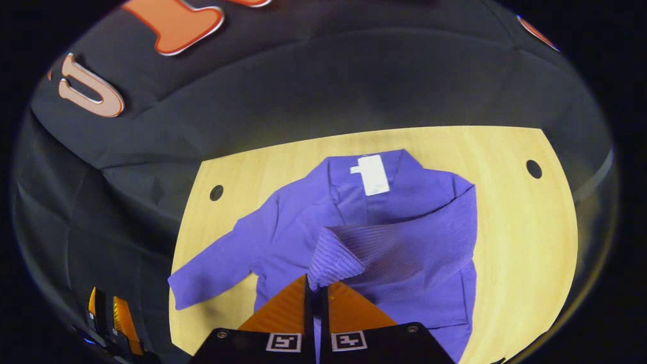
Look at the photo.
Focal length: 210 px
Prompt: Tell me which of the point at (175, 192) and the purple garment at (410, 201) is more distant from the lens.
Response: The point at (175, 192), I'd say.

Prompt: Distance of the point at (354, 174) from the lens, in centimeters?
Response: Approximately 42.6 cm.

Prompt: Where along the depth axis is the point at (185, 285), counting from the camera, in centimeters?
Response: Estimated at 36.7 cm.

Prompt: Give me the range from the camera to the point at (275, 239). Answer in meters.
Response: The camera is 0.382 m from the point at (275, 239).

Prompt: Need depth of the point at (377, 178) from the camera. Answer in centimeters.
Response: Roughly 40.7 cm.

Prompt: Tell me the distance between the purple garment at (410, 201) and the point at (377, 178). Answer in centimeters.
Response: My estimate is 8.6 cm.

